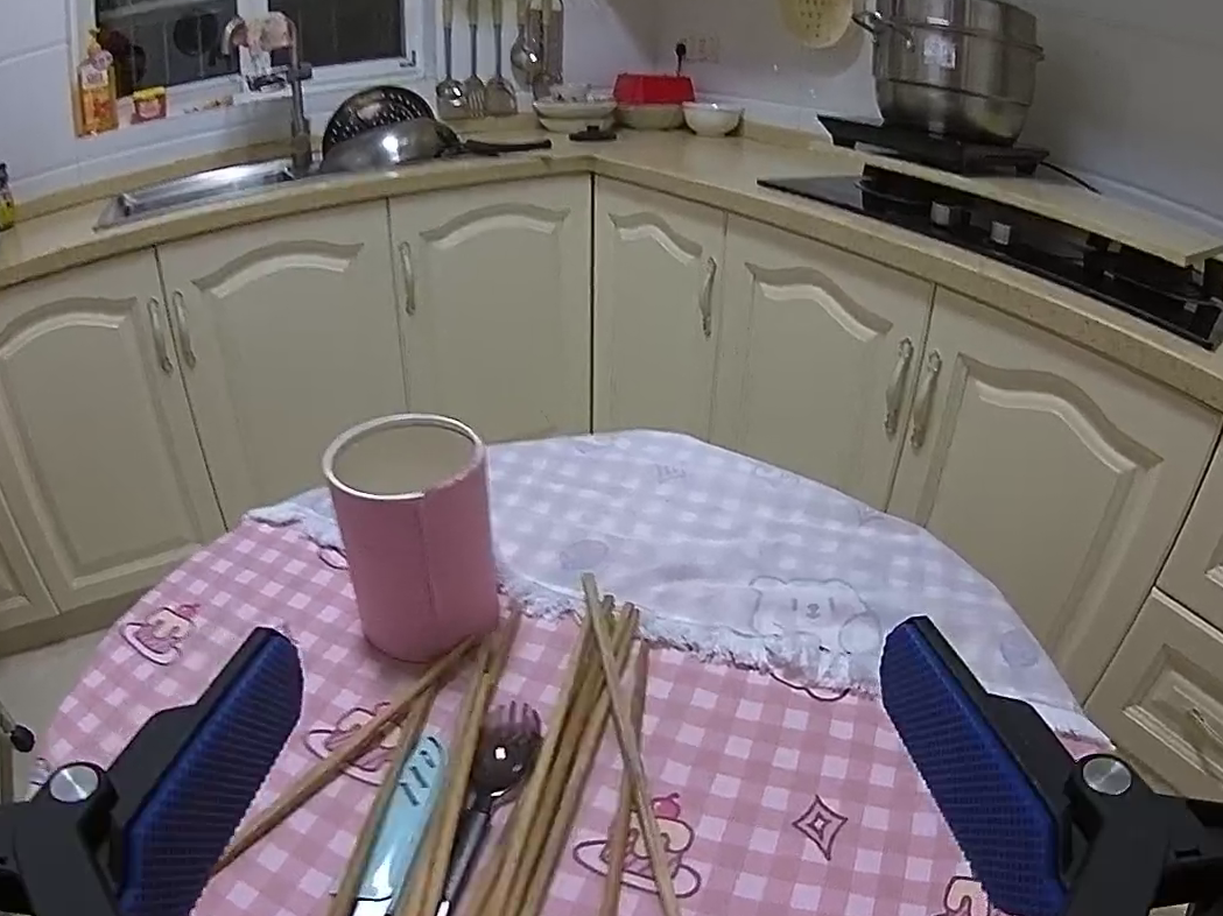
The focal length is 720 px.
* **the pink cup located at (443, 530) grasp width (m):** 0.075
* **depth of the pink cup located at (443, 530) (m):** 0.333
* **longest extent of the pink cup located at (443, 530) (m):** 0.127
